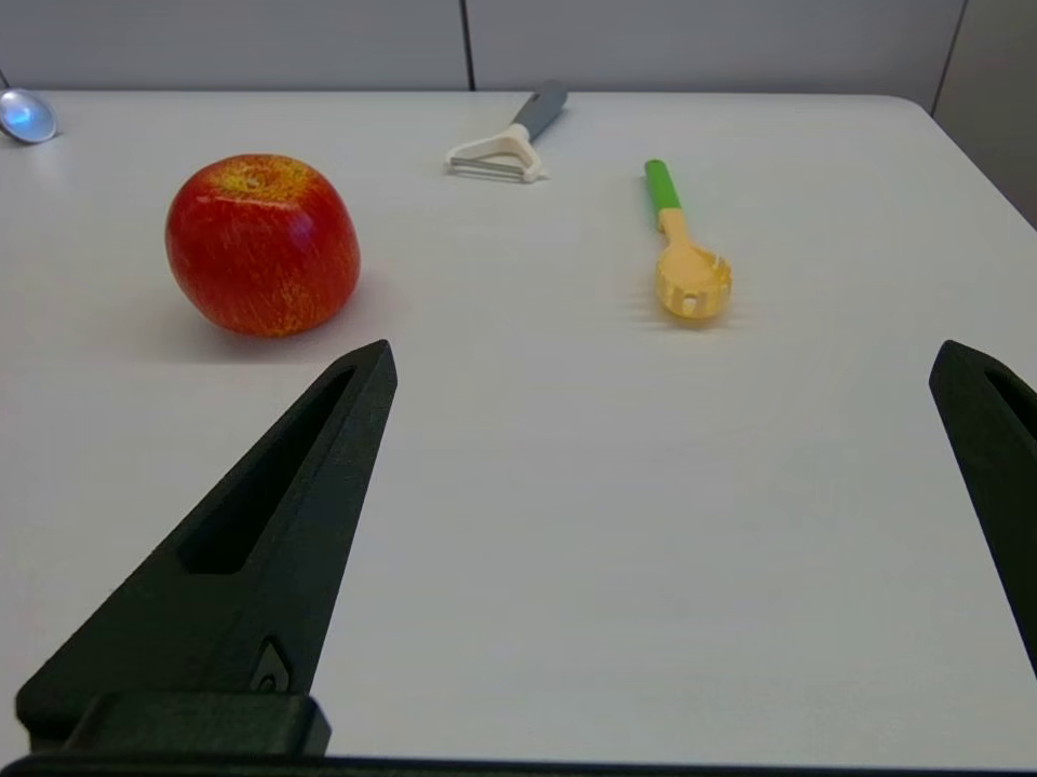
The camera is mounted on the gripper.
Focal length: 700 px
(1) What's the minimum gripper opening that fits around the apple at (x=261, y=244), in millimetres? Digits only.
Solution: 83
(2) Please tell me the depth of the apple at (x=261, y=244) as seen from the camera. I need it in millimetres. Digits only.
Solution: 311
